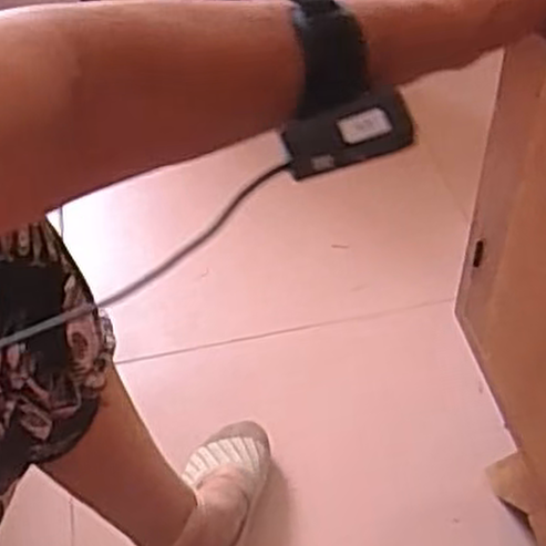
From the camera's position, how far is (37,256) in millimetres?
667

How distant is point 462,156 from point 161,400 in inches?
21.88

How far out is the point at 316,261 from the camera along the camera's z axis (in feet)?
3.983

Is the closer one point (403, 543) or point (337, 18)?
point (337, 18)

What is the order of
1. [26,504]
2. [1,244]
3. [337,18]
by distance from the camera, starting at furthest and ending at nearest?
1. [26,504]
2. [1,244]
3. [337,18]

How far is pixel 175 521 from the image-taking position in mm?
811

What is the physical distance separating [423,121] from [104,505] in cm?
74.8

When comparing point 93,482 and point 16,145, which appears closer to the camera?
point 16,145

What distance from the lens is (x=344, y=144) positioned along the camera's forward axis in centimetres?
43.6

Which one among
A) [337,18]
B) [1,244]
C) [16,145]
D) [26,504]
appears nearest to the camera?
[16,145]

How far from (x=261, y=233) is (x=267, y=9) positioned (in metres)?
0.815

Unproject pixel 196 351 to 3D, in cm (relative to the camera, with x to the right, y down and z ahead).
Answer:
(-9.6, 9.9, 109.7)

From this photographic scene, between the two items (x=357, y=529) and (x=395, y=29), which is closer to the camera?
(x=395, y=29)

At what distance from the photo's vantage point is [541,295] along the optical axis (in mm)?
737

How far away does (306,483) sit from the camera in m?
1.008

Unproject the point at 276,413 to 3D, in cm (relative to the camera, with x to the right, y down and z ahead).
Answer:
(0.5, 17.3, 105.7)

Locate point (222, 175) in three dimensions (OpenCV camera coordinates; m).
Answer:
(-0.072, -0.140, 1.207)

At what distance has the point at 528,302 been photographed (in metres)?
0.762

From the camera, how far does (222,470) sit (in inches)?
36.71

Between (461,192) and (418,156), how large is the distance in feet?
0.315

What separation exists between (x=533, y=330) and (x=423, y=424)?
0.964 feet

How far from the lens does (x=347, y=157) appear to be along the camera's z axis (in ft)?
1.445

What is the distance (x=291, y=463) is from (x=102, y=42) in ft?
2.382
